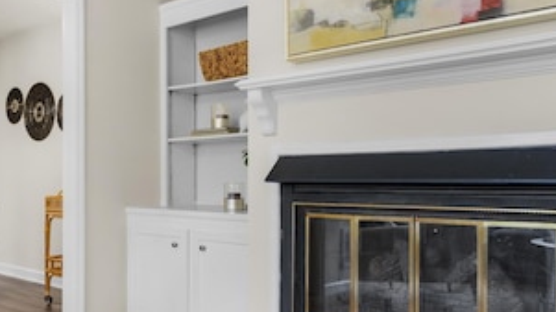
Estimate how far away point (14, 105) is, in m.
6.164
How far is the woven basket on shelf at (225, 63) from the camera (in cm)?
350.8
